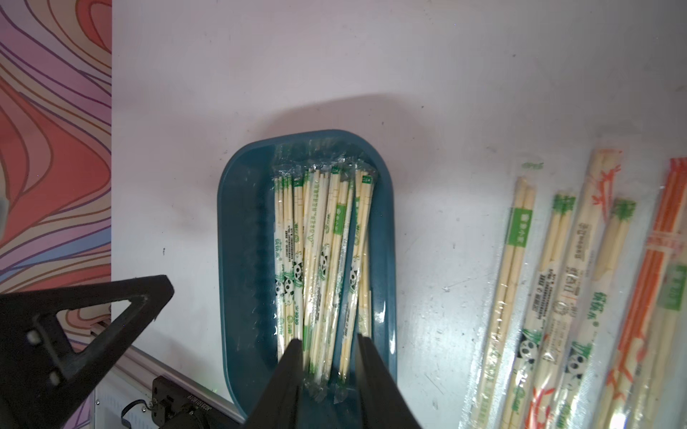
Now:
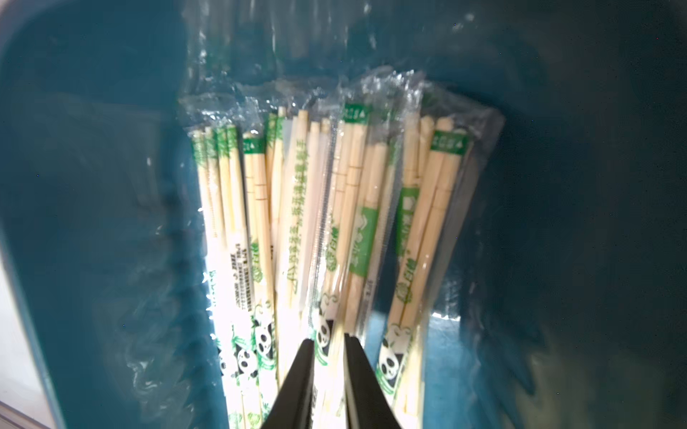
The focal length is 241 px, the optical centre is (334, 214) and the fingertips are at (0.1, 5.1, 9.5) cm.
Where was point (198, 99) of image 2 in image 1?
[278, 166]
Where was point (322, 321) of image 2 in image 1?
[323, 258]
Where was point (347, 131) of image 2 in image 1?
[333, 177]
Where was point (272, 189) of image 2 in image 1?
[304, 200]
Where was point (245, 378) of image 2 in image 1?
[287, 295]
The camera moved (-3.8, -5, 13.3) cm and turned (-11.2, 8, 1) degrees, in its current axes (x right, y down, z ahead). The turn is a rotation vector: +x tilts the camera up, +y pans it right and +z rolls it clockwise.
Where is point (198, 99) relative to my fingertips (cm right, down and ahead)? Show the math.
Match in image 1: (278, 166)
Lens distortion: small
Without the rotation = (278, 166) rotated by (11.2, -8, -1) degrees = (235, 112)
Disparity in x = 235 - 198 = 37 px
Pixels from centre = 235 - 334 = -99 px
Depth = (focal length * move right - pixels from centre * move ahead) / disparity = (241 * (-3.8) - (-99) * 13.3) / 37 = (-915.8 - (-1316.7)) / 37 = 400.9 / 37 = 10.8 cm
Right of the camera ≈ -6.0 cm
Down from the camera ≈ -4.9 cm
Offset = (right, down, depth) - fingertips = (-6.0, -4.9, 10.8) - (0.1, 5.1, 9.5) = (-6.1, -10.0, 1.3) cm
Would closing now pinch that exact spot? no
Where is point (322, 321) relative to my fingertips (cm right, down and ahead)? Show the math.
Match in image 1: (323, 258)
Lens distortion: small
Without the rotation = (323, 258) rotated by (11.2, -8, -1) degrees = (290, 211)
Disparity in y = 211 - 321 = -110 px
Pixels from centre = 211 - 214 = -3 px
Depth = (focal length * move down - pixels from centre * move ahead) / disparity = (241 * (-5) - (-3) * 13.3) / (-110) = (-1205 - (-39.9)) / (-110) = -1165.1 / (-110) = 10.6 cm
Right of the camera ≈ -0.5 cm
Down from the camera ≈ 4.4 cm
Offset = (right, down, depth) - fingertips = (-0.5, 4.4, 10.6) - (0.1, 5.1, 9.5) = (-0.6, -0.7, 1.1) cm
Would closing now pinch that exact spot? maybe
